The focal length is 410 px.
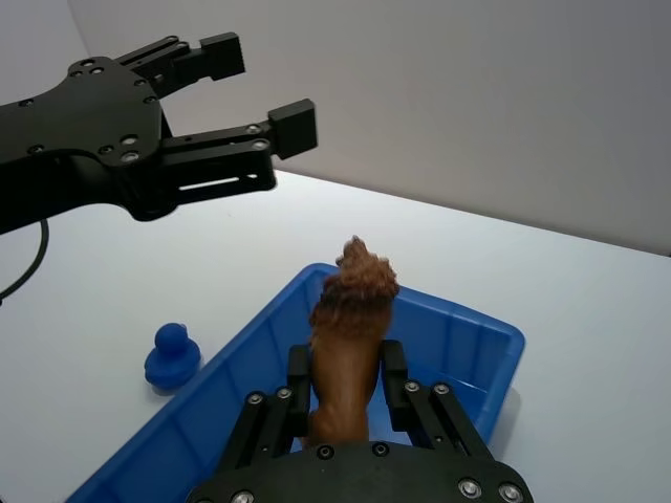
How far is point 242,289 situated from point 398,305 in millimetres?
217

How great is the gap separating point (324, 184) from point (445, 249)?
23.9 centimetres

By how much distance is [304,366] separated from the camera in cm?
15.7

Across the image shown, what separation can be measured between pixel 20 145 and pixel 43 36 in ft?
2.622

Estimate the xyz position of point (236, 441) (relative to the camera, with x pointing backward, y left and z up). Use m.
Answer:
(-0.125, 0.029, -0.058)

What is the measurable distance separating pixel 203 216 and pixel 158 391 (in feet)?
0.954

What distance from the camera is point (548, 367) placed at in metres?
0.338

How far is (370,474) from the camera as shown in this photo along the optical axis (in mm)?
103

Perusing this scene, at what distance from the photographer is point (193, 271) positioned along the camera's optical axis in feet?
1.676

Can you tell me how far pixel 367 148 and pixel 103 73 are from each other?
0.444 m

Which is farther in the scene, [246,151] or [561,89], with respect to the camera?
[561,89]

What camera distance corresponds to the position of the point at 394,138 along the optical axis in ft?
1.815

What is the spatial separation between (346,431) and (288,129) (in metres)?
0.115

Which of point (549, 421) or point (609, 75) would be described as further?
point (609, 75)

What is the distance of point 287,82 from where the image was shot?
1.971 feet

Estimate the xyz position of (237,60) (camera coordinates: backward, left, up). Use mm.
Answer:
(-214, 50, 100)

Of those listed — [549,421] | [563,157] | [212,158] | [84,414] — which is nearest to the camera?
[212,158]

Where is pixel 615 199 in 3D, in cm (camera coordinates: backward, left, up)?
(-43.6, -30.1, 5.5)

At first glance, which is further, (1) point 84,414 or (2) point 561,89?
(2) point 561,89

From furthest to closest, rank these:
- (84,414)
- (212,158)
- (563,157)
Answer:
(563,157), (84,414), (212,158)

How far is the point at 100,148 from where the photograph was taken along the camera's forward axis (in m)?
0.139

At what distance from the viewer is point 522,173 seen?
1.573 feet

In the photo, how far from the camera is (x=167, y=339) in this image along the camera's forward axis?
0.351 metres
